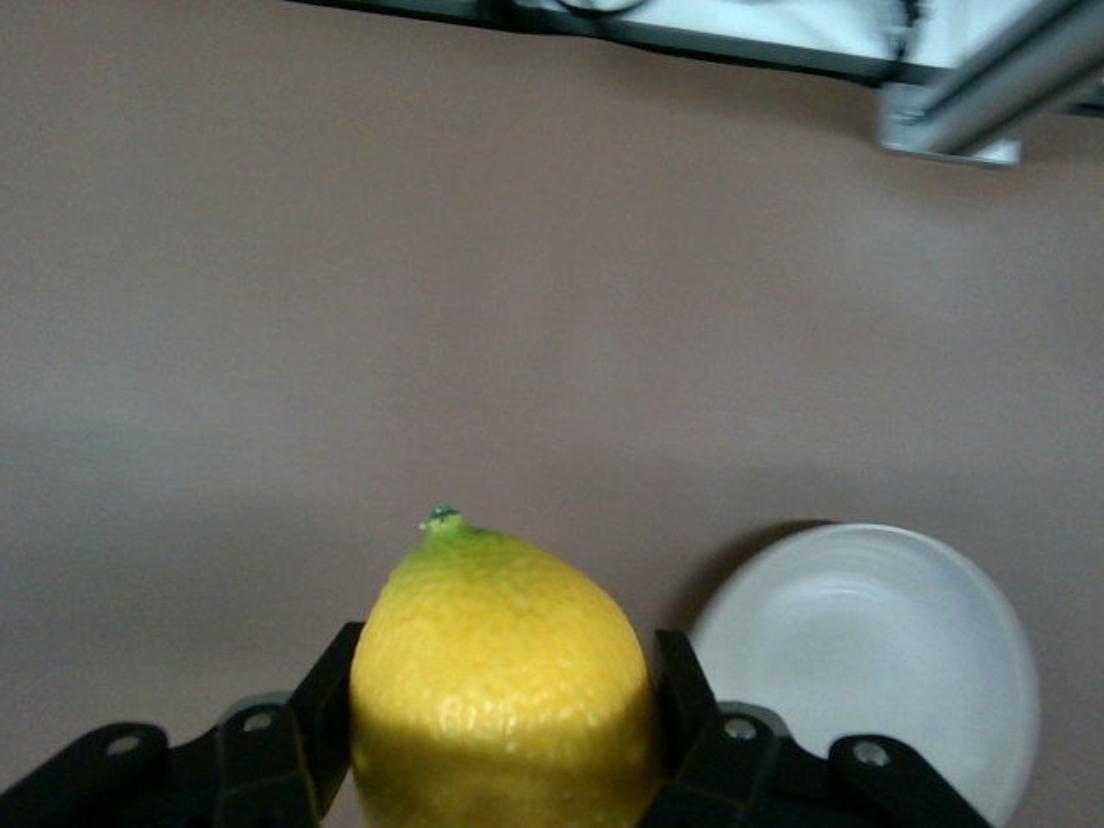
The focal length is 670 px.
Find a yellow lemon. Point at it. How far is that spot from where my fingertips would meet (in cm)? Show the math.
Where the fingertips would meet: at (515, 674), depth ≈ 16.4 cm
Yellow lemon: at (501, 682), depth ≈ 11.6 cm
Ahead = object depth - fingertip depth = 11.6 - 16.4 = -4.8 cm
Right of the fingertips ≈ 0.1 cm
Down from the fingertips ≈ -1.7 cm
Total distance = sqrt(ahead^2 + right^2 + down^2) = sqrt((-4.8)^2 + 0.1^2 + (-1.7)^2) = 5.1 cm
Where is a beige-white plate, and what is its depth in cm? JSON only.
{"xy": [882, 664], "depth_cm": 37.1}
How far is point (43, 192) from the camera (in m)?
0.34
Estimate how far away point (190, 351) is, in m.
0.34
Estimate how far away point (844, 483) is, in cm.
37.9
